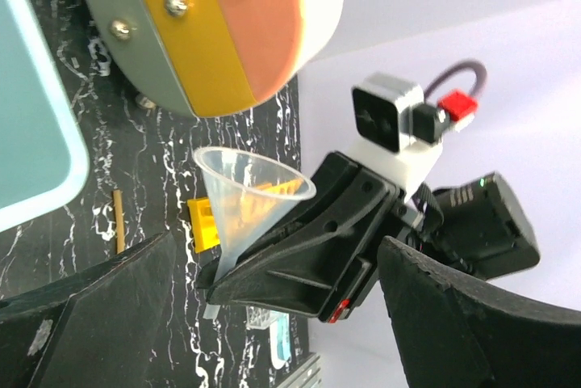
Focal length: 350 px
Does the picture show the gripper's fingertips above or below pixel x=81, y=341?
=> In the picture, the gripper's fingertips are above pixel x=81, y=341.
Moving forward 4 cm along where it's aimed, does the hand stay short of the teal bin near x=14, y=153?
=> Yes
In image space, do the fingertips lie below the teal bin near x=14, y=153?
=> Yes.
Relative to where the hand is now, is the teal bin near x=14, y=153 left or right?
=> Going by the photo, left.
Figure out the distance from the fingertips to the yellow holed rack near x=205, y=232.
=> The fingertips are 385 mm from the yellow holed rack near x=205, y=232.
